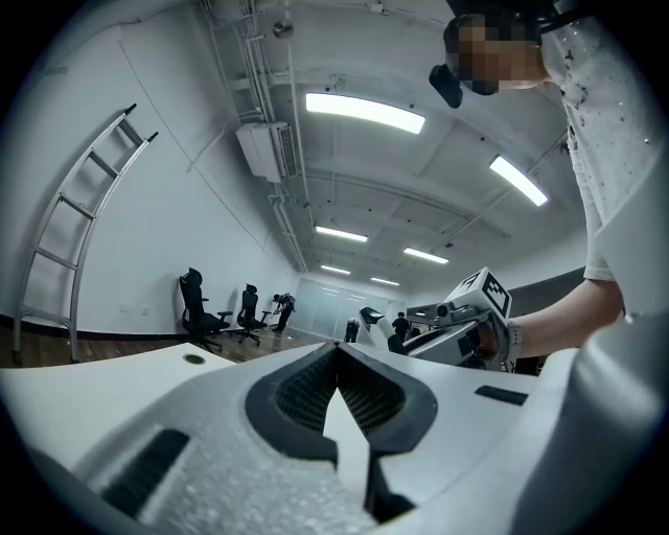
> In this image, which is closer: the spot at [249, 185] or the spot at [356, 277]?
The spot at [249, 185]
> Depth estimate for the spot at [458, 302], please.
0.20 metres
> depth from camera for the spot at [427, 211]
3.21 metres
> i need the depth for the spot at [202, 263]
2.02 metres
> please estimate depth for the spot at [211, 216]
1.98 metres
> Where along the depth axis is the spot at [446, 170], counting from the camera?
2.08 metres
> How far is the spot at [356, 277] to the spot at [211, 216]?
5.23 metres
